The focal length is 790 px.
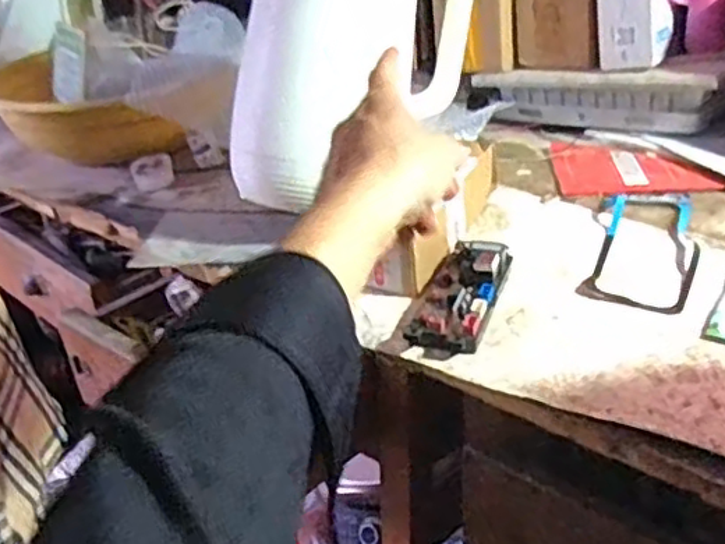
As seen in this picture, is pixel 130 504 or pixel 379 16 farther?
pixel 379 16

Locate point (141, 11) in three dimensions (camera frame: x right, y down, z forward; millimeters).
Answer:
(-347, -408, 1220)

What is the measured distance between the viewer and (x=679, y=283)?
2.144ft

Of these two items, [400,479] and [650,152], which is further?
[650,152]

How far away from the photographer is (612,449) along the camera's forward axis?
511mm

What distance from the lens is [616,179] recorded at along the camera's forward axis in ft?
2.750

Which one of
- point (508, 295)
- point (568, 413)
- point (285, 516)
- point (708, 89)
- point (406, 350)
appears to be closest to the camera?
point (285, 516)

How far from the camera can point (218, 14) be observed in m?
1.139

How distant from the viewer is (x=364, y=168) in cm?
40.2

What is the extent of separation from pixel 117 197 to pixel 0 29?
43.6 cm

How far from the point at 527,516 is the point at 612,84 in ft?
1.805

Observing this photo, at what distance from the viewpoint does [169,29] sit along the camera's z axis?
1129 mm

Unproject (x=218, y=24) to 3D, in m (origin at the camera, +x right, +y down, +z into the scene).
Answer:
(-0.208, -0.356, 1.123)

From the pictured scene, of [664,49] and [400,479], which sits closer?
[400,479]

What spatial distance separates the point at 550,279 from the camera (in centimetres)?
67.6

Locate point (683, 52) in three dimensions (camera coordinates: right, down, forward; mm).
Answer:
(368, -252, 921)

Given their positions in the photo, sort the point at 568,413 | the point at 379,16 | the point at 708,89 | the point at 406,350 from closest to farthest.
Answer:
1. the point at 568,413
2. the point at 406,350
3. the point at 379,16
4. the point at 708,89

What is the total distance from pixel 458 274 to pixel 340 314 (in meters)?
0.323

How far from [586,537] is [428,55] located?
466 millimetres

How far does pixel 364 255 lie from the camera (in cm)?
38.2

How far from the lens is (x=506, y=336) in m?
0.611

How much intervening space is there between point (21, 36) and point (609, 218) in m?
0.904

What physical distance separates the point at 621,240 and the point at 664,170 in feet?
0.552
